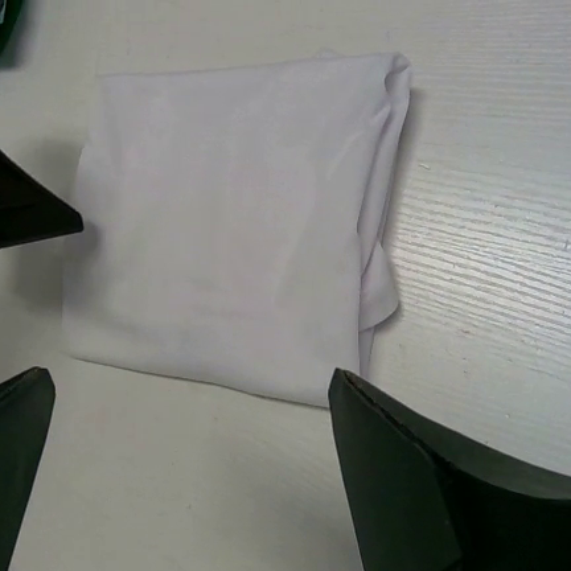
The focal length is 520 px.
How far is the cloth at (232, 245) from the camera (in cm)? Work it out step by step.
True span ≈ 21.5 cm
Opposite edges: (225, 384), (243, 69)
Span in the image = √((243 − 225)² + (384 − 69)²) = 316 px
Distance = focal length × true span ÷ span in the image = 520 × 21.5 ÷ 316 = 35.4 cm
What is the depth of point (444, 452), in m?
0.087
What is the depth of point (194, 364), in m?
0.352
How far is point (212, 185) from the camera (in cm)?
35.9
